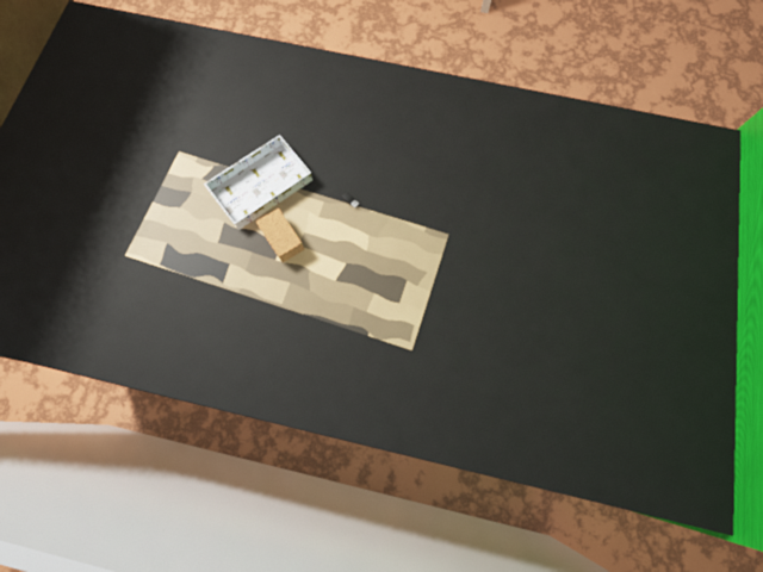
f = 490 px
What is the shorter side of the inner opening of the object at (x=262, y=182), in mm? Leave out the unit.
107
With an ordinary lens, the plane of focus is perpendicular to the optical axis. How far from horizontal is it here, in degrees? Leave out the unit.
17
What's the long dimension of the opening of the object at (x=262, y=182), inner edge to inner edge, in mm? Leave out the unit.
179
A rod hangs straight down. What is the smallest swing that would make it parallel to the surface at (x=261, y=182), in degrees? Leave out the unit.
90
